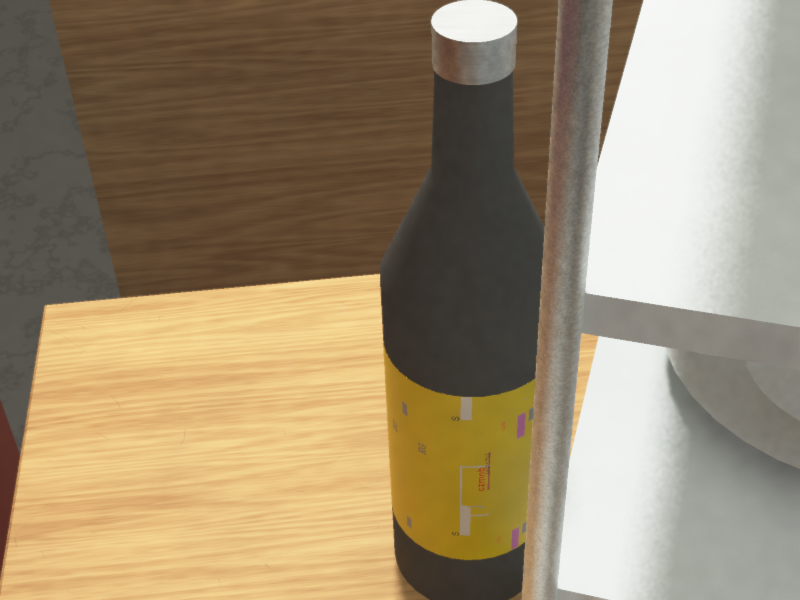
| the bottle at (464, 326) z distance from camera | 48 cm |
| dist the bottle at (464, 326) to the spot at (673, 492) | 10 cm |
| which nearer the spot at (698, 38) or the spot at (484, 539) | The spot at (698, 38) |
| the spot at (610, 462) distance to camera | 47 cm |
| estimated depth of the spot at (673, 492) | 46 cm |
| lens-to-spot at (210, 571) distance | 62 cm |
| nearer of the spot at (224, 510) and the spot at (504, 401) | The spot at (504, 401) |
